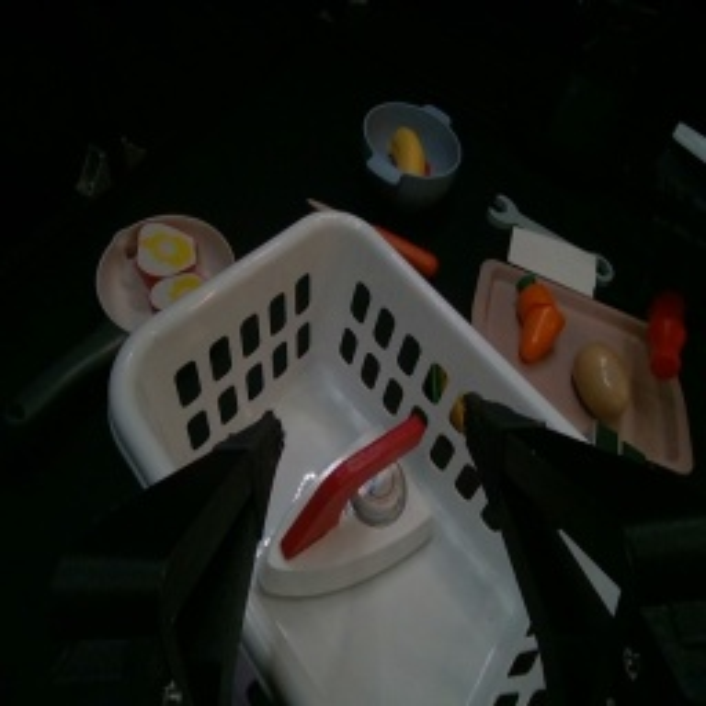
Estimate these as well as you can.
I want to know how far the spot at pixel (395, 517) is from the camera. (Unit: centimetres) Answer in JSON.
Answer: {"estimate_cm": 31.8}
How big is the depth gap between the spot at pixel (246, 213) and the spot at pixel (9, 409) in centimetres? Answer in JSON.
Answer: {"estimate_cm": 20.1}
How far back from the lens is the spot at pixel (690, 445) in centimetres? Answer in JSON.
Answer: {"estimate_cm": 44.9}
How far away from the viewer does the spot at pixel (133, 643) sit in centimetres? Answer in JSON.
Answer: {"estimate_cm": 6.8}
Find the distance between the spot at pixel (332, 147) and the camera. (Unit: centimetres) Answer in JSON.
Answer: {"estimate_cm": 60.4}
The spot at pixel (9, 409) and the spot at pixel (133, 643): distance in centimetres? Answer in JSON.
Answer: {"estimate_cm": 32.7}
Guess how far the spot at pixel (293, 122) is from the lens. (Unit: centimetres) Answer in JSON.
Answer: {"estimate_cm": 61.7}
